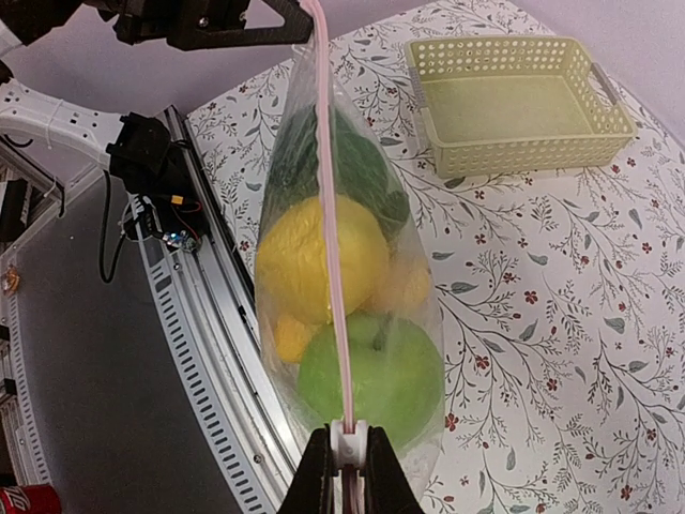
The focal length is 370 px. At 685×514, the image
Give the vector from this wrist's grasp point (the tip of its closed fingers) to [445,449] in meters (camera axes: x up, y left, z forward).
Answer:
(-0.153, -0.106, 0.247)

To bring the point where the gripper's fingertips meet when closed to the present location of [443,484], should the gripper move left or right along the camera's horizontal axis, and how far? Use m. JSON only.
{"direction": "right", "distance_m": 0.104}

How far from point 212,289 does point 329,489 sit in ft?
1.373

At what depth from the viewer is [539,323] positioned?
37.2 centimetres

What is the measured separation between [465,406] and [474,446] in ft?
0.151

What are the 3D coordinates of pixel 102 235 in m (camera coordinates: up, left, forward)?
(0.034, 0.407, 0.521)

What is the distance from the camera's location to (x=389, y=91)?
20.99 inches

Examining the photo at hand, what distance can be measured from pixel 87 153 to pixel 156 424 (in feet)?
1.172

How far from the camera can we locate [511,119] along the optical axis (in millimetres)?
477

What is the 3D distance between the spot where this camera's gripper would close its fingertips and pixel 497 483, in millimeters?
335

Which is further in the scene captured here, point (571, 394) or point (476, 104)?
point (476, 104)

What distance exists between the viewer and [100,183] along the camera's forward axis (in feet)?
1.877

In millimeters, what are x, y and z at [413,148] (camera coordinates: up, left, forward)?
(148, -96, 485)

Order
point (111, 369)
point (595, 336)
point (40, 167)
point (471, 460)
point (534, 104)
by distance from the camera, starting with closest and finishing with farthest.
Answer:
point (471, 460)
point (595, 336)
point (111, 369)
point (534, 104)
point (40, 167)

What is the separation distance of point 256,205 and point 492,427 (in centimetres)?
40.6

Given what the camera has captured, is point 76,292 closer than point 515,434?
No

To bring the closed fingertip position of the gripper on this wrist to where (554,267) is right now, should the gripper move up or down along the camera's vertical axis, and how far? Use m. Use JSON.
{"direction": "up", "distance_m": 0.038}

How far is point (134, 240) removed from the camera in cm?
50.4

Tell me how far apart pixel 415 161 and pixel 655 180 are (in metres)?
0.384

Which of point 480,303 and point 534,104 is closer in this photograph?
point 480,303

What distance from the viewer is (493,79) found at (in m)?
0.511

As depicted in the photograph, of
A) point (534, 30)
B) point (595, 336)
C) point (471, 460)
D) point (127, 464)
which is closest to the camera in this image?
point (471, 460)

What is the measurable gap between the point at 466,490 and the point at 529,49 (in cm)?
61.0

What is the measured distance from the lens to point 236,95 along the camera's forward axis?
0.589 meters

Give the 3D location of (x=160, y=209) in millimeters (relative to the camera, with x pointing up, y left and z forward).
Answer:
(67, 270, 487)

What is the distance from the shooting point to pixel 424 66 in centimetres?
50.0

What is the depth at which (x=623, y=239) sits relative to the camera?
38.7cm
